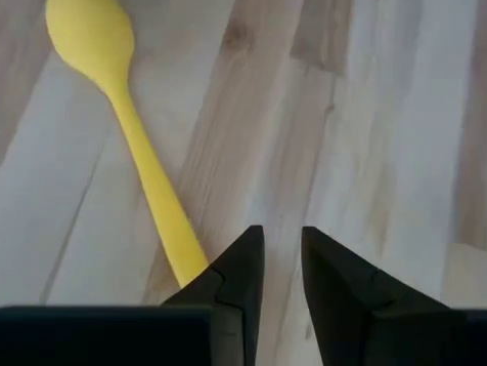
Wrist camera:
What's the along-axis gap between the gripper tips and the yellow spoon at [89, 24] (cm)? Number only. 10.0
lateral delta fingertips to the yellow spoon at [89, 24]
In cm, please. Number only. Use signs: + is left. 9.8
